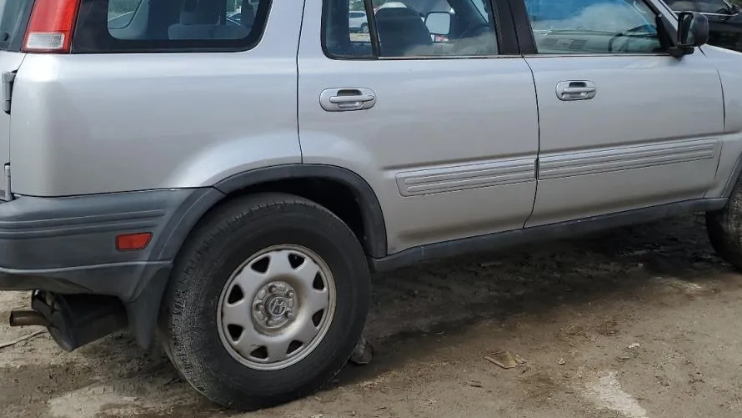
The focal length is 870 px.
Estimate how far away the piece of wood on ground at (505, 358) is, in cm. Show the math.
Edges: (490, 352), (520, 367)
Real size ≈ 14.2 cm
Apparent size = √((520 − 490)² + (367 − 352)²) = 34 px
Distance from the camera = focal length × real size ÷ apparent size = 870 × 14.2 ÷ 34 = 363.4 cm
